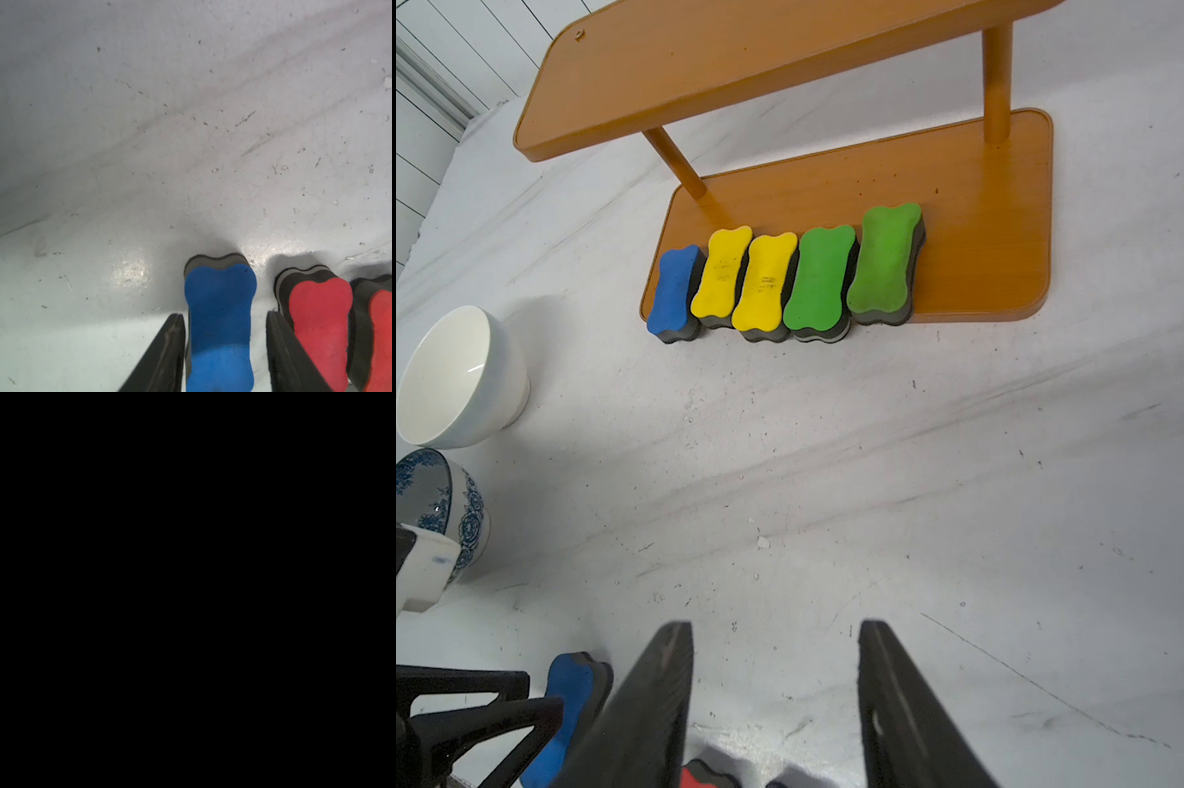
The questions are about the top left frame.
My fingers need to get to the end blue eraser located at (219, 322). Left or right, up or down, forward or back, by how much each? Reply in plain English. 0.0 centimetres to the left, 0.5 centimetres down and 0.3 centimetres forward in the hand's frame.
